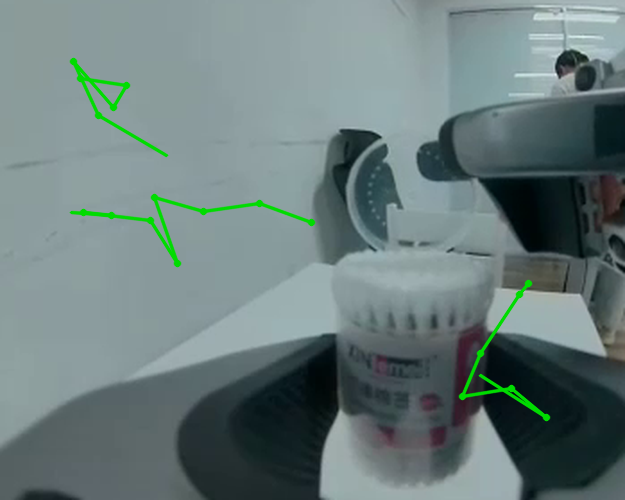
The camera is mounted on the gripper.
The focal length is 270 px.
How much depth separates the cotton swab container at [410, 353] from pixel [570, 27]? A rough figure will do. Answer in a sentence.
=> Depth-wise, pixel [570, 27] exceeds the cotton swab container at [410, 353] by 1009 millimetres.
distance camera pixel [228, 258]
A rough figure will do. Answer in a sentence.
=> By my estimate, pixel [228, 258] is 813 millimetres from the camera.
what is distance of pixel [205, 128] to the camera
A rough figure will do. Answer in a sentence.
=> Pixel [205, 128] sits 682 millimetres from the camera.
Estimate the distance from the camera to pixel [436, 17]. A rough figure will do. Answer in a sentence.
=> Pixel [436, 17] sits 1710 millimetres from the camera.
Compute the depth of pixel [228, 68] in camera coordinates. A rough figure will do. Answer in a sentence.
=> The image puts pixel [228, 68] at a depth of 682 millimetres.
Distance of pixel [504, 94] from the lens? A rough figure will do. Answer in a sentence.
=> Measured from the camera, pixel [504, 94] is 1645 millimetres away.
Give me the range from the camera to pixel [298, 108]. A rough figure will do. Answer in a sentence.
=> The estimated depth of pixel [298, 108] from the camera is 931 millimetres.
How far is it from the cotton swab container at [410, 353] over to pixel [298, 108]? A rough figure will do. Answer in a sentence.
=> distance from the cotton swab container at [410, 353] to pixel [298, 108] is roughly 1021 millimetres
